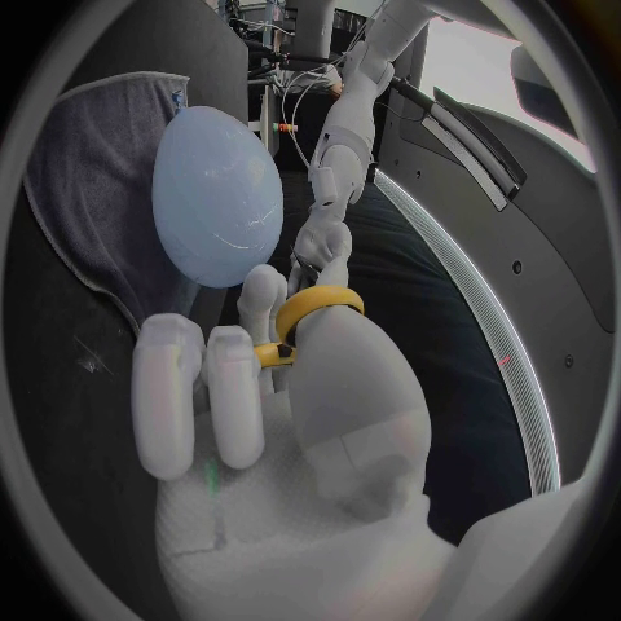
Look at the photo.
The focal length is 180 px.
Please determine how far apart the spot at pixel (423, 326) and the spot at pixel (413, 180) are. In m, please. Answer in JSON.
Answer:
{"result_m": 1.634}
I need the actual distance from the spot at pixel (391, 313) to the spot at pixel (374, 170), not the on-screen one. In m, please. Answer in JSON.
Answer:
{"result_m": 2.548}
Depth-wise, the spot at pixel (445, 382) or the spot at pixel (374, 170): which comes first? Answer in JSON.
Answer:
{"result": "spot at pixel (445, 382)"}
From where this photo was taken, how far away is the spot at pixel (413, 180) (m)? Answer in JSON.
Answer:
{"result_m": 1.663}
the depth at the spot at pixel (423, 326) (m)? Answer in JSON.
Answer:
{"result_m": 0.945}
